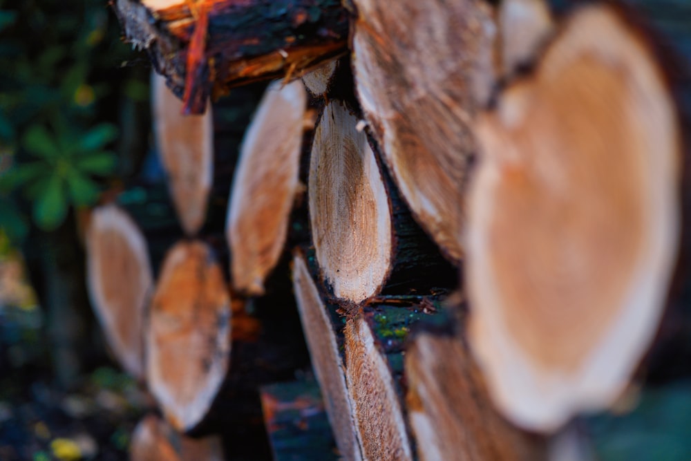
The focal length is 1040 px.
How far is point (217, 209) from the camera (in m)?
0.781
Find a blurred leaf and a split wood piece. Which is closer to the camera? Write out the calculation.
Blurred leaf: at (50, 204), depth ≈ 89.9 cm
Split wood piece: at (573, 224), depth ≈ 40.6 cm
Comparison: 40.6 < 89.9
Closer: split wood piece
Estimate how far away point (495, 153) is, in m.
0.426
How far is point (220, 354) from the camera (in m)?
0.727
